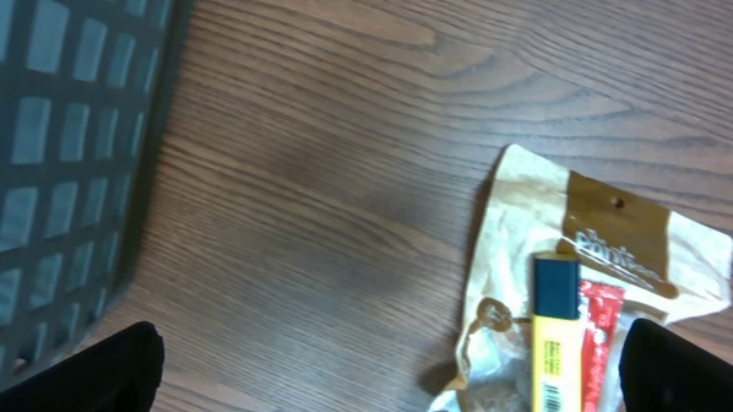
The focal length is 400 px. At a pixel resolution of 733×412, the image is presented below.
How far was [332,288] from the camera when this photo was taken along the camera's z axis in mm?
278

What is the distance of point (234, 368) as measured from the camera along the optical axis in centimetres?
29.3

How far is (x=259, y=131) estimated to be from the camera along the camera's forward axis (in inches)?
10.53

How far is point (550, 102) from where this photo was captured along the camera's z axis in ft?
0.814

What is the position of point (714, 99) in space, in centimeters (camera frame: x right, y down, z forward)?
(21.5, -6.5, 23.9)

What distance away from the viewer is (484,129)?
254 millimetres

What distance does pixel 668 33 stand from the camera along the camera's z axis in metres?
0.237

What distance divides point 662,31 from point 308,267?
27.0 centimetres

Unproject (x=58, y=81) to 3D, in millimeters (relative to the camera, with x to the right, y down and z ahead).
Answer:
(-121, -49, 157)

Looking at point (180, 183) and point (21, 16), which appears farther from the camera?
point (180, 183)

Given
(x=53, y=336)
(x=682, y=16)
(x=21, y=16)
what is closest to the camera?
(x=21, y=16)

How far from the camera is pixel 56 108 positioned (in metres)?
0.160

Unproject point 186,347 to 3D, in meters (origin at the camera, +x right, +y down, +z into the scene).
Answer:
(-0.132, 0.105, 0.295)

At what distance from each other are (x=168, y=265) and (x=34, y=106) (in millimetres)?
160

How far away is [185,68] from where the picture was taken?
0.266 metres

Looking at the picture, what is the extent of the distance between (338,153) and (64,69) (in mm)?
148

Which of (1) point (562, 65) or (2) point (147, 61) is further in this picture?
(1) point (562, 65)

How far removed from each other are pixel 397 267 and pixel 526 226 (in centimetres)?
8.8

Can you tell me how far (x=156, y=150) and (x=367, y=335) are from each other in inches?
7.59

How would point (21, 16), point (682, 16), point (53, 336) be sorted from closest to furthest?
1. point (21, 16)
2. point (53, 336)
3. point (682, 16)

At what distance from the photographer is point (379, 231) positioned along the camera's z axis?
26.9 cm

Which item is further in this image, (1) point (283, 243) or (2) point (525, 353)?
(1) point (283, 243)

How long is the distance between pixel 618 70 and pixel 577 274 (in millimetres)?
131
